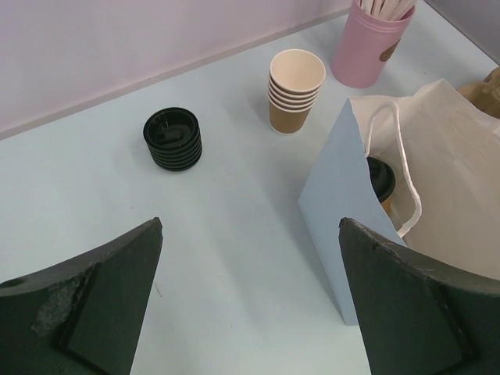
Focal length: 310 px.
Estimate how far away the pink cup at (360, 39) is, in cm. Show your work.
Physical size ≈ 10.0 cm
Opposite edges: (342, 33), (393, 50)
Apparent size = √((393 - 342)² + (50 - 33)²) = 54 px
Distance from the camera = focal length × physical size / apparent size = 310 × 10.0 / 54 = 57.4 cm
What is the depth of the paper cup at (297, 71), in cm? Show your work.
Physical size ≈ 8.8 cm
Opposite edges: (269, 71), (325, 71)
Apparent size = 325 - 269 = 56 px
Distance from the camera = focal length × physical size / apparent size = 310 × 8.8 / 56 = 48.7 cm
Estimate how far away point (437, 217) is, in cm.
39.5
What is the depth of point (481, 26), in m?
0.749
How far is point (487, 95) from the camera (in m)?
0.579
